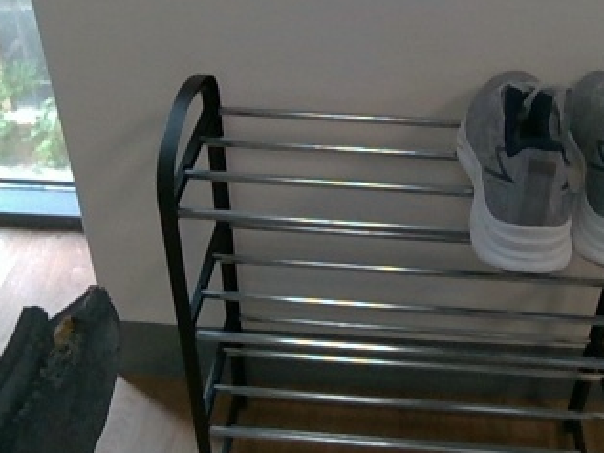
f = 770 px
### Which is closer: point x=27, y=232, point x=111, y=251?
That's point x=111, y=251.

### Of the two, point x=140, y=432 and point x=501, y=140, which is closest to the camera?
That's point x=501, y=140.

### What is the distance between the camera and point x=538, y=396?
About 101.9 cm from the camera.

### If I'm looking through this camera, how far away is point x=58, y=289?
Roughly 125.1 cm from the viewpoint.

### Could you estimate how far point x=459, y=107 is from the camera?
77.7 cm, roughly.

